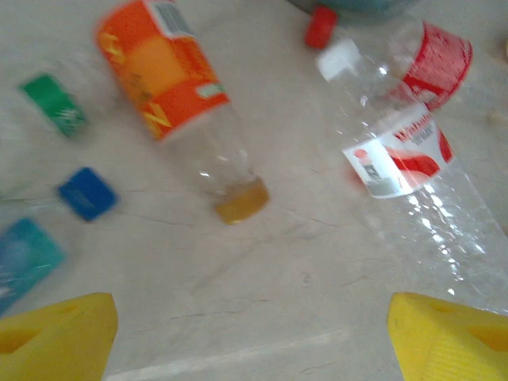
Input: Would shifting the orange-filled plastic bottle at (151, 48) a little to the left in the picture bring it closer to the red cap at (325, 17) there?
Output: no
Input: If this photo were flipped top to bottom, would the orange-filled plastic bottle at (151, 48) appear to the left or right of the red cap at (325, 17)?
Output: left
